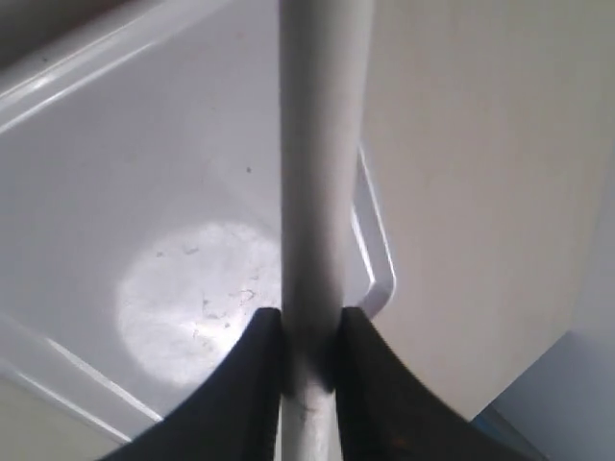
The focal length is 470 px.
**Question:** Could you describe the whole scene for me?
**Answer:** A pale grey, tray-like object with a raised rim and rounded corner lies at an angle on a beige surface, with a bright patch and some small dark specks on it. A long, smooth, pale cylindrical shape runs down the middle of the view, in front of it. Dark gripper fingers reach in from the bottom edge, and a bluish-grey area shows at the lower right.

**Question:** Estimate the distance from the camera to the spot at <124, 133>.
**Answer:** 18.6 cm

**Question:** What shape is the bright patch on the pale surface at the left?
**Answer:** It is roughly round, with soft, blurry edges.

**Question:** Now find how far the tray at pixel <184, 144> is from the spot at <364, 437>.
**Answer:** 15.7 cm

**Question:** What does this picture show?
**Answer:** It shows a close-up, slightly blurry view of dark gripper fingers at a long pale cylindrical shape, with a light grey tray-like object behind it.

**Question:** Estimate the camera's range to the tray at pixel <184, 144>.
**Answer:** 20.4 cm

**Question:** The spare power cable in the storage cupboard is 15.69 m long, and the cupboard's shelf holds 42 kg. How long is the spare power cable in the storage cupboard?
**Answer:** The spare power cable is 15.69 m long.

